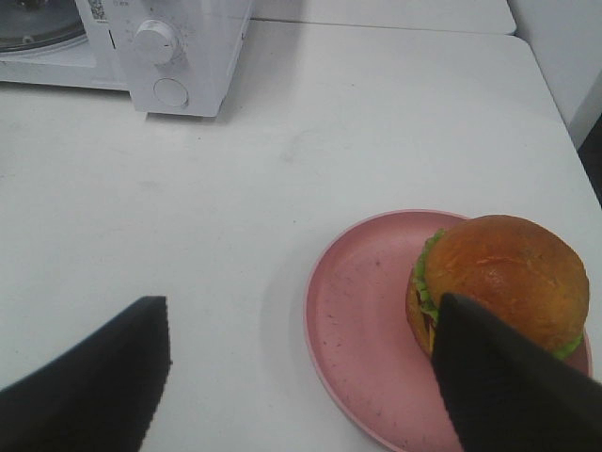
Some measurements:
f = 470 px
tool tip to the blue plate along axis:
no blue plate in this image
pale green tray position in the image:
not found
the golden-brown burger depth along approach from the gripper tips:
16.2 centimeters
